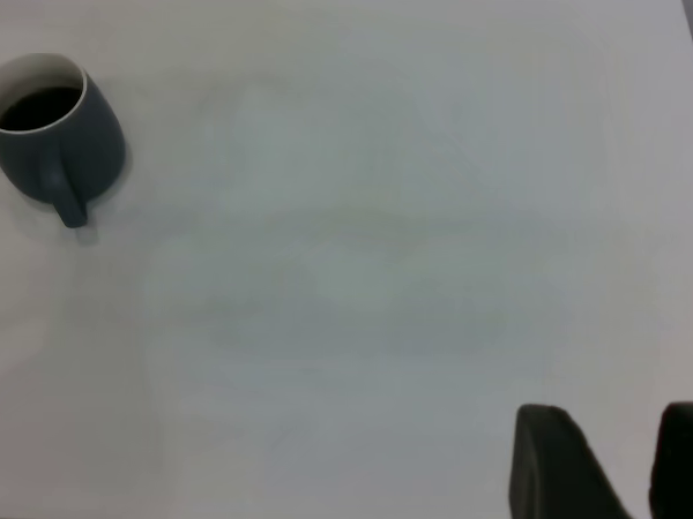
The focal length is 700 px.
what is distance of the cup at (51, 136) to the camera
Give it in cm. -> 49.4 cm
Let me know the depth of the spot at pixel (117, 2). Give it in cm. -> 67.4 cm
For the spot at pixel (536, 46) and the spot at pixel (5, 362), which is farther from the camera? -> The spot at pixel (536, 46)
What is the Euclidean distance between the cup at (51, 136) and the spot at pixel (5, 362)? Give it in cm. -> 16.1 cm
Tell me the distance between the camera and the spot at pixel (66, 341). Give it in cm. -> 49.6 cm
What depth does the camera see the spot at pixel (464, 374) at? Give it in cm. -> 49.7 cm
How far back from the lens is the spot at pixel (305, 276)? Give it in cm. -> 53.1 cm
